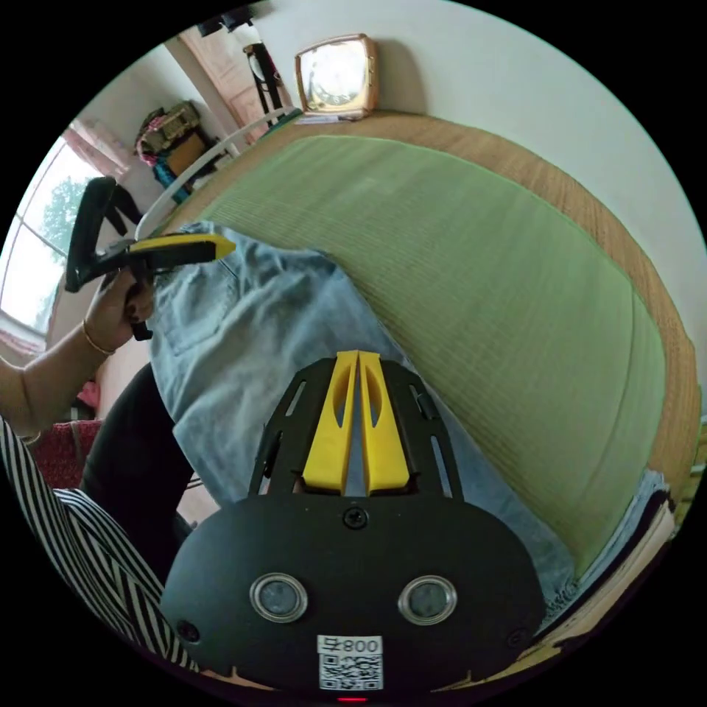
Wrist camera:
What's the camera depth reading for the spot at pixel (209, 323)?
0.282 meters.
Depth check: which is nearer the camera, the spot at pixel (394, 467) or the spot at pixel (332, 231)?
The spot at pixel (394, 467).
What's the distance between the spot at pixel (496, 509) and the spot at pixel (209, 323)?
0.469 meters.
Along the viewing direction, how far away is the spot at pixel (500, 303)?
0.222 meters.
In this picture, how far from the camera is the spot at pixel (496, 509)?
0.163 meters.
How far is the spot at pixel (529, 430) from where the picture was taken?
0.185 meters.
